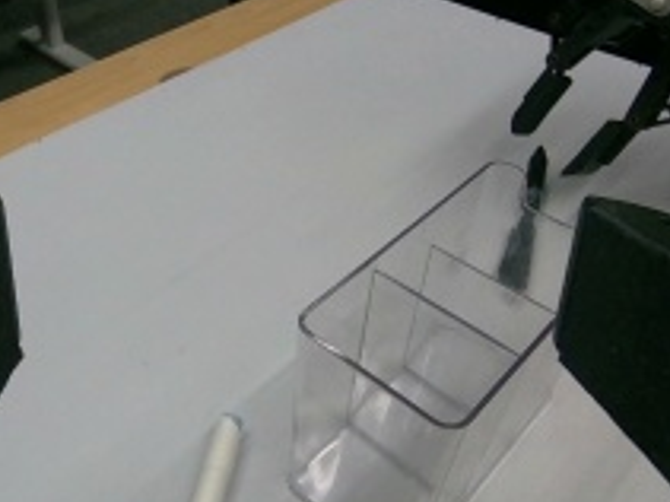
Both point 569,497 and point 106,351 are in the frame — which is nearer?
point 569,497

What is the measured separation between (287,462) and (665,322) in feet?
0.764

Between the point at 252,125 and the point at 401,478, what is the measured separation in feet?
1.068

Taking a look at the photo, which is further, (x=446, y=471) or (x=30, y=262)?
(x=30, y=262)

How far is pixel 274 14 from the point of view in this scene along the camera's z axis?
2.219ft

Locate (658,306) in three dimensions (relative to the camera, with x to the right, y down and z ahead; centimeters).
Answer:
(3.9, 0.7, 9.1)

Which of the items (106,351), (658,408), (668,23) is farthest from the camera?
(668,23)

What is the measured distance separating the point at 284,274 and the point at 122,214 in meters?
0.111

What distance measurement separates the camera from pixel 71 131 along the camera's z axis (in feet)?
1.551

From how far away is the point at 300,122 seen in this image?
50.0cm

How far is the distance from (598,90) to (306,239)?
28.4cm

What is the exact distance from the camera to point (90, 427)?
0.984 feet

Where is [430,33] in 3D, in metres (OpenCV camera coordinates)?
(0.079, -0.188, 0.617)

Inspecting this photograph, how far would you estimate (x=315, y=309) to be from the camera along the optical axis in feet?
0.755

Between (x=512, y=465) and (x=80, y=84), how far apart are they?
44.9 centimetres

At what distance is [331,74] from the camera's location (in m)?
0.555

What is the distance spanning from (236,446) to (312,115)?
284mm

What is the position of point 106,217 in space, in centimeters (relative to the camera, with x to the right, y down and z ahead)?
(-14.0, -2.1, 40.8)

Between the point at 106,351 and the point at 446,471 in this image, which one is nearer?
the point at 446,471

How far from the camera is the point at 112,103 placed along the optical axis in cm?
53.9

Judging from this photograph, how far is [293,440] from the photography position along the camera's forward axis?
26.5 centimetres

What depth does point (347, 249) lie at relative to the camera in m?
0.404

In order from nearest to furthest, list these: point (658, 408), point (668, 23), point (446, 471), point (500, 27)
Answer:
point (658, 408) → point (446, 471) → point (668, 23) → point (500, 27)
